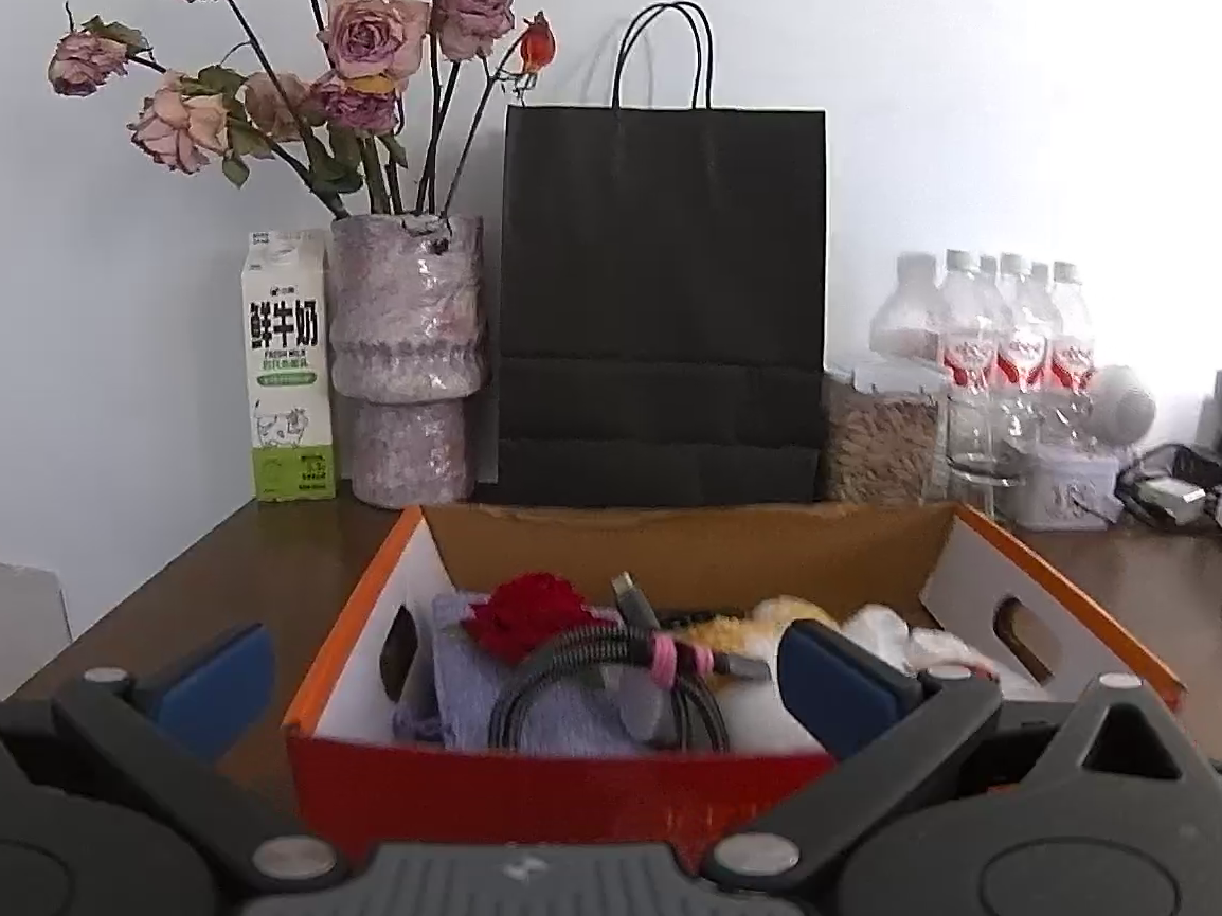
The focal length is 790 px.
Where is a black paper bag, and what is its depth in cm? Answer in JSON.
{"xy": [659, 307], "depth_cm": 60.4}
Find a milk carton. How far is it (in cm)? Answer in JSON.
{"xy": [288, 371], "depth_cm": 65.8}
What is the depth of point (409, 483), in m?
0.659
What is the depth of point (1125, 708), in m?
0.073
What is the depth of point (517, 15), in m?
0.655
